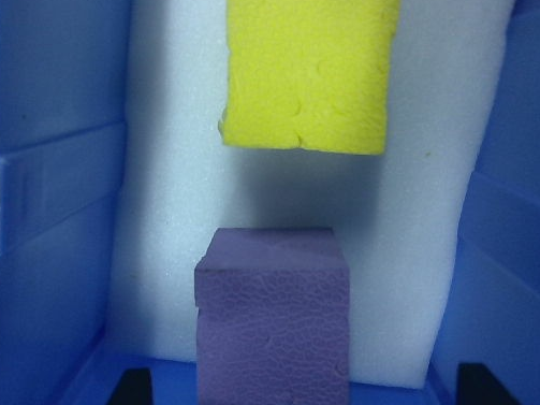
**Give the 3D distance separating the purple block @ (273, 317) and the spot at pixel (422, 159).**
3.9 inches

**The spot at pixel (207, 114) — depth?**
8.8 inches

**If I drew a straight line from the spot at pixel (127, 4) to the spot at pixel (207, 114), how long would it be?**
2.2 inches

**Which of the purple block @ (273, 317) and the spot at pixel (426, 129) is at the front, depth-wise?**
the purple block @ (273, 317)

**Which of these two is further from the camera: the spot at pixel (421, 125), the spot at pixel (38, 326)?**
the spot at pixel (421, 125)

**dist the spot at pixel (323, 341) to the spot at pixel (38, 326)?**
4.2 inches

